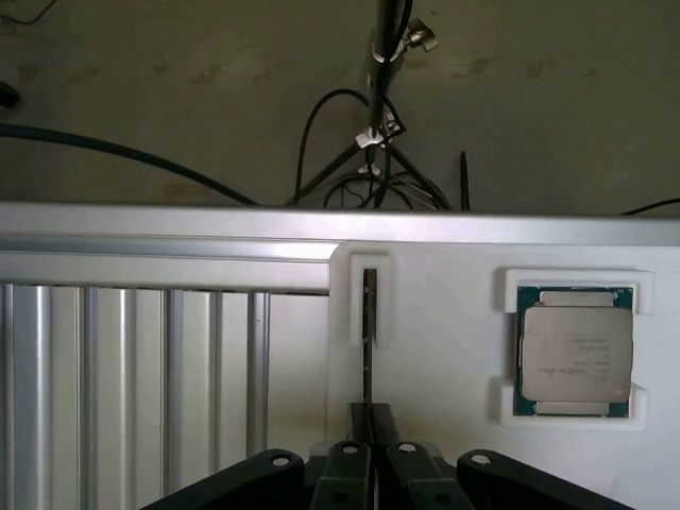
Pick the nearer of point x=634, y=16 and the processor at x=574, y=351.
Going with the processor at x=574, y=351.
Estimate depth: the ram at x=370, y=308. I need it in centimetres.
Estimated at 17.7 cm.
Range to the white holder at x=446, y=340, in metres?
About 0.181 m from the camera.
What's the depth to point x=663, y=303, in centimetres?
Point x=663, y=303 sits about 17.6 cm away.
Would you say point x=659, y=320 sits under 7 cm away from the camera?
no
